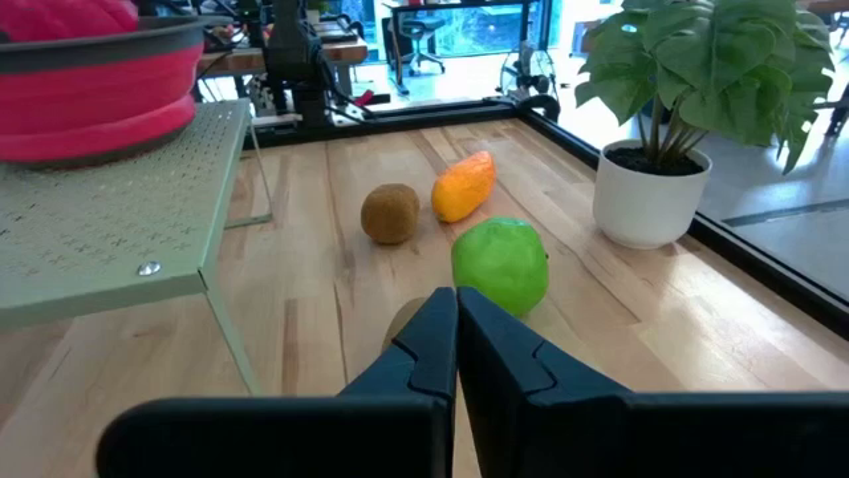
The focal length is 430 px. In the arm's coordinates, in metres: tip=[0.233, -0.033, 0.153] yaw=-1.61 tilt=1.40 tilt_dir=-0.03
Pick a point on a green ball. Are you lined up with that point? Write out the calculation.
Green ball: at (499, 258)
Going straight down, the gripper lands: below the image
Gap right in the image ≈ 0.038 m
Gap up in the image ≈ 0.175 m
Image right, in the arm's axes = (cos(yaw), sin(yaw)) = (cos(-1.61), sin(-1.61)) = (-0.039, -0.999)
Image up, in the arm's axes = (-sin(yaw), cos(yaw)) = (0.999, -0.039)
Move = gap right · image right + gap up · image up = 0.038 · (-0.039, -0.999) + 0.175 · (0.999, -0.039) = (0.173, -0.045) m
Goal = tip + move = (0.233, -0.033) + (0.173, -0.045) = (0.406, -0.078) m
Length of the move = √(0.173² + (-0.045)²) = 0.179 m
Lined up (within 0.02 m)? 0.179 ≥ 0.02, so no
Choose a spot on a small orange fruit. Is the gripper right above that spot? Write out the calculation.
Small orange fruit: at (464, 183)
Going straight down, the gripper lands: below the image
Gap right in the image ≈ 0.027 m
Gap up in the image ≈ 0.346 m
Image right, in the arm's axes = (cos(yaw), sin(yaw)) = (cos(-1.61), sin(-1.61)) = (-0.039, -0.999)
Image up, in the arm's axes = (-sin(yaw), cos(yaw)) = (0.999, -0.039)
Move = gap right · image right + gap up · image up = 0.027 · (-0.039, -0.999) + 0.346 · (0.999, -0.039) = (0.345, -0.040) m
Goal = tip + move = (0.233, -0.033) + (0.345, -0.040) = (0.578, -0.073) m
Length of the move = √(0.345² + (-0.040)²) = 0.347 m
Lined up (within 0.02 m)? 0.347 ≥ 0.02, so no
